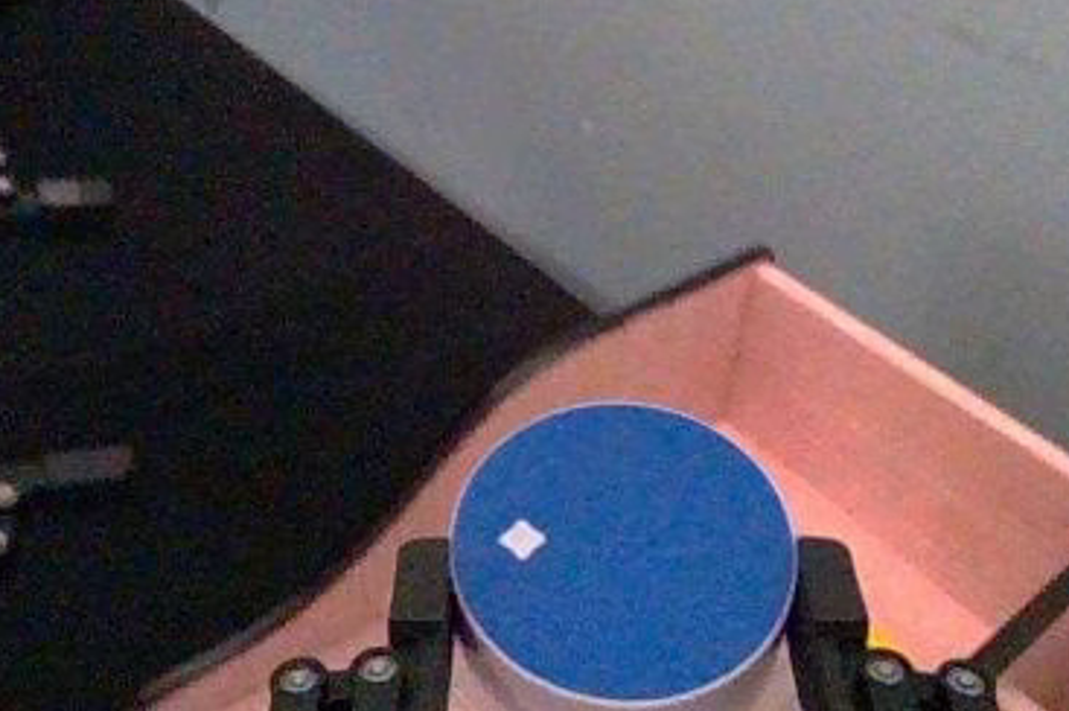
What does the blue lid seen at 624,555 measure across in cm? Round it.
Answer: 5 centimeters
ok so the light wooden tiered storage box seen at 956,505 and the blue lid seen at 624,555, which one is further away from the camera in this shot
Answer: The light wooden tiered storage box
